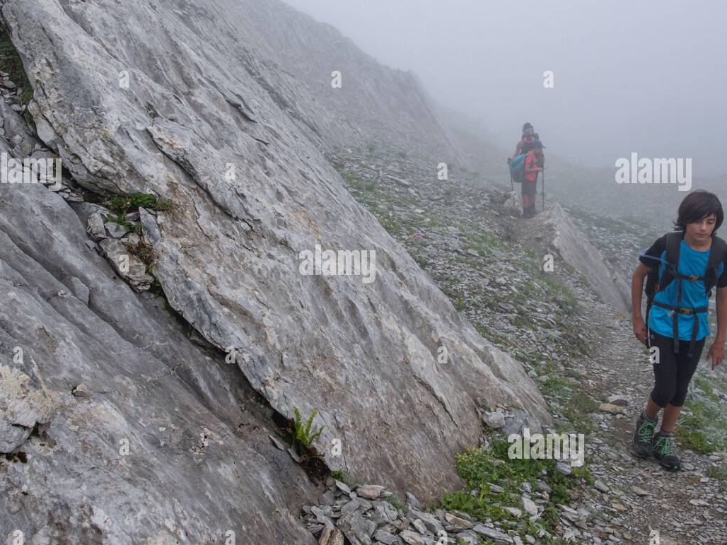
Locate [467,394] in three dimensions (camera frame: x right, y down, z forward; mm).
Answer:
(1990, 2356, 9375)

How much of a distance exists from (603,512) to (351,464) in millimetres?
4177

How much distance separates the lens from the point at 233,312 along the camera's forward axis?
667cm

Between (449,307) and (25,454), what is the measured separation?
9435 mm

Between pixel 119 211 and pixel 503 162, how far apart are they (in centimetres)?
5416

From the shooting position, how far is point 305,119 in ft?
95.6

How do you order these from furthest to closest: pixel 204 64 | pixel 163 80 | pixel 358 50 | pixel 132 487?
1. pixel 358 50
2. pixel 204 64
3. pixel 163 80
4. pixel 132 487

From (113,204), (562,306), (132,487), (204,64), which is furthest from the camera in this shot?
(562,306)

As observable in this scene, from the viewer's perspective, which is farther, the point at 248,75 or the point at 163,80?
the point at 248,75

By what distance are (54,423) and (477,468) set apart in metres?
6.17

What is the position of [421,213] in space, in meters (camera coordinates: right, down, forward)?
(2.47, -2.53, 21.53)

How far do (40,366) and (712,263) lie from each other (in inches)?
351

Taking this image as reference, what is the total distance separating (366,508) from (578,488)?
4271 mm

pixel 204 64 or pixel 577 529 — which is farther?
pixel 204 64

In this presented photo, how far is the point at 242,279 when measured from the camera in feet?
23.7

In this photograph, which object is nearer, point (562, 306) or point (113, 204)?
point (113, 204)

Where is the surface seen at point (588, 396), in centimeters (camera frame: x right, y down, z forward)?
(516, 287, 1141)

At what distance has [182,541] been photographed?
13.2 feet

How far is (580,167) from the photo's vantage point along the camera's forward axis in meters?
64.3

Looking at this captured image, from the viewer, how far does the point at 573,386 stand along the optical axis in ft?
38.6

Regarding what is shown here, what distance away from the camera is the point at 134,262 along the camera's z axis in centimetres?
639

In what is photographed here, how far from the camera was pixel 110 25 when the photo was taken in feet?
32.2

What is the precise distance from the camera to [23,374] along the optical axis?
414 cm
